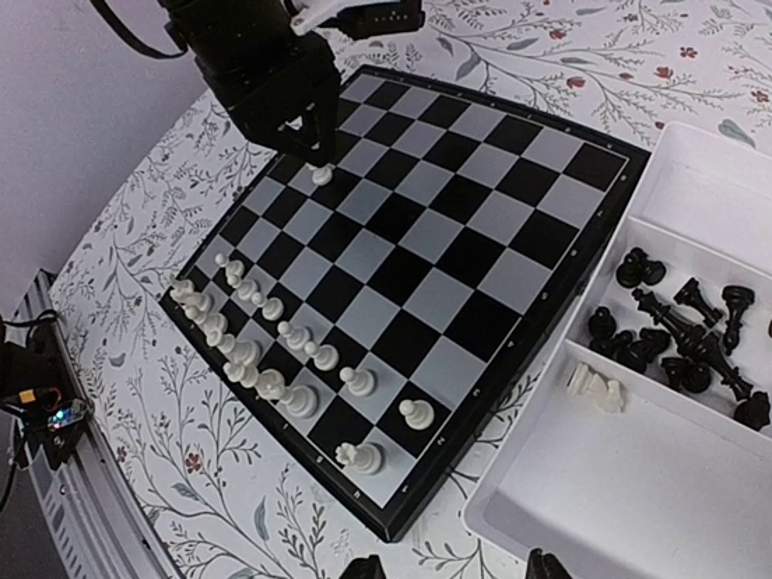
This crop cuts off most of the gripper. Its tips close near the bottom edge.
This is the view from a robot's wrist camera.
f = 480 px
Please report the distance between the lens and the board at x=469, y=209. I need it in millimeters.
293 millimetres
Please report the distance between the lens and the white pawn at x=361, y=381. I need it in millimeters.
262 millimetres
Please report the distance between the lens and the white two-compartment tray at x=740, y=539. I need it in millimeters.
194 millimetres
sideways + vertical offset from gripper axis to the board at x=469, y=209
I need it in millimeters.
right by 14 millimetres, up by 33 millimetres
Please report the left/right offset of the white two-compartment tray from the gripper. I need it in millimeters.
right by 148 millimetres
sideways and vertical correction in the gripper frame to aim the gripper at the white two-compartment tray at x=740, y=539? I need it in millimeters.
right by 148 millimetres, down by 90 millimetres
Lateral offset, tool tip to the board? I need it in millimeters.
right by 14 millimetres
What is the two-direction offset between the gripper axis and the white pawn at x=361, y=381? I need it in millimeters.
left by 47 millimetres, down by 48 millimetres
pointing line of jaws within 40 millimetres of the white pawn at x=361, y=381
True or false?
false
